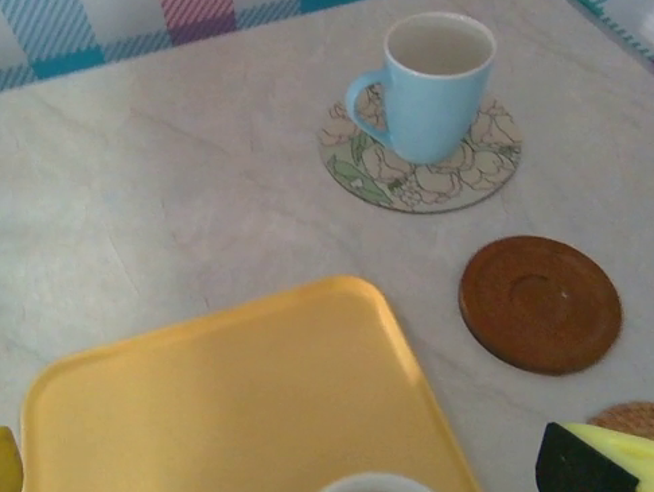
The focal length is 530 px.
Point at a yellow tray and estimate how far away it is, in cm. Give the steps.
Pixel: (179, 430)
Edge pixels: (23, 425), (447, 425)
Span in pixels = 447 - 23 = 424 px
True span ≈ 28.4 cm
Distance from the camera = focal length × true span / span in pixels = 530 × 28.4 / 424 = 35.5 cm
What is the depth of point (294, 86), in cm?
55.2
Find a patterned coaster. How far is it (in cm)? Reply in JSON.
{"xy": [368, 170], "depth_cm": 47.4}
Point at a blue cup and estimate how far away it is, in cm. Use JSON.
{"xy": [440, 53], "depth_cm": 43.3}
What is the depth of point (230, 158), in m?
0.501
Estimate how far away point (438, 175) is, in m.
0.463
